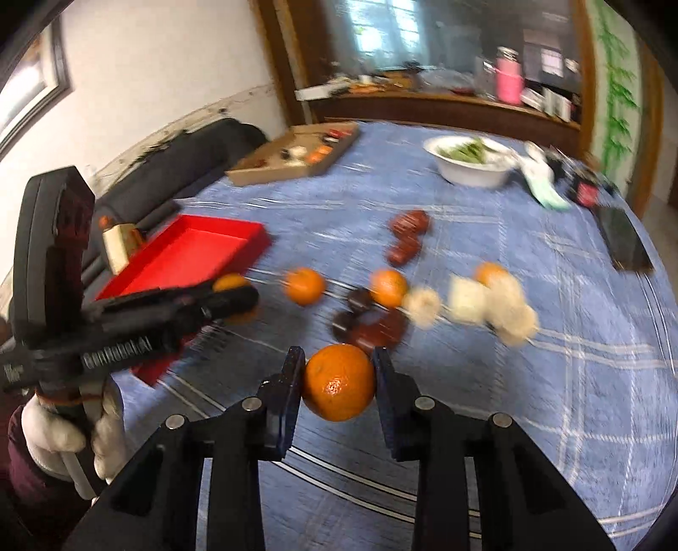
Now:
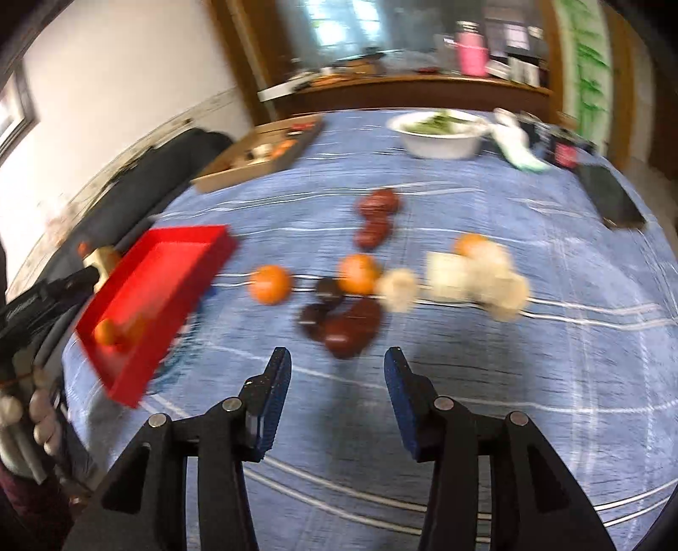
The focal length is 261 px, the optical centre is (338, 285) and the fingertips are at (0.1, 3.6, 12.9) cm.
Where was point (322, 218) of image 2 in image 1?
[355, 229]
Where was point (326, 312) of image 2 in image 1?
[354, 318]
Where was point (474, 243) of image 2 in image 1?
[492, 272]
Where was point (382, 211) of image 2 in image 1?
[413, 232]
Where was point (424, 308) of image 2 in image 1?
[443, 325]
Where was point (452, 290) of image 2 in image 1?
[469, 313]
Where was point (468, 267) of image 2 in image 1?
[485, 293]
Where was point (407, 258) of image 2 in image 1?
[432, 278]
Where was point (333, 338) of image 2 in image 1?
[360, 343]
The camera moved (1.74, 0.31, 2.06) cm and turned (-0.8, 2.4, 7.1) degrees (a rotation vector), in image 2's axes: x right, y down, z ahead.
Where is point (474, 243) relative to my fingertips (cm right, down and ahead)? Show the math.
Match in image 1: (492, 272)
Lens distortion: too large to triangulate
Depth ≈ 17.5 cm
Right of the camera ≈ 10.2 cm
Down from the camera ≈ -3.1 cm
From the fingertips = (right, down, depth) - fingertips = (10.2, -3.1, 17.5) - (0.1, 3.6, 12.9) = (10.1, -6.7, 4.6) cm
If I closed now, would that point be between the fingertips? no
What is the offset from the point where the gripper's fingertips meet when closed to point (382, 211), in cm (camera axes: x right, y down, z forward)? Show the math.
Match in image 1: (413, 232)
Lens distortion: too large to triangulate
Depth ≈ 25.4 cm
Right of the camera ≈ 4.5 cm
Down from the camera ≈ -7.4 cm
From the fingertips = (right, down, depth) - fingertips = (4.5, -7.4, 25.4) - (0.1, 3.6, 12.9) = (4.4, -11.0, 12.5) cm
If I closed now, would that point be between the fingertips? no
